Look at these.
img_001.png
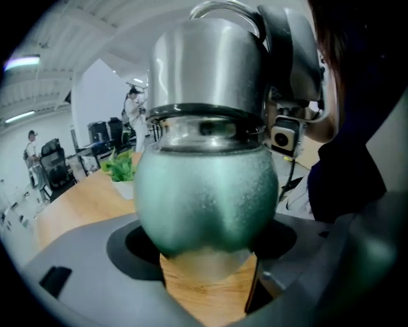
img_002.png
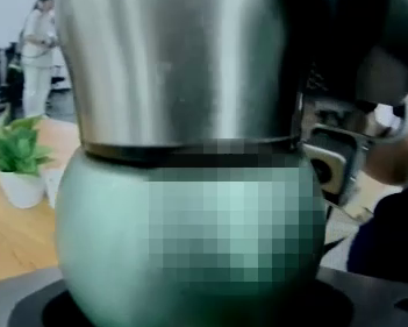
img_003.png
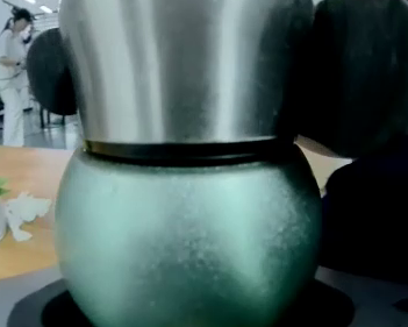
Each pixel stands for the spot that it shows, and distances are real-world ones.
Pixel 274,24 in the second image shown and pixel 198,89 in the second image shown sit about 1 inch from each other.
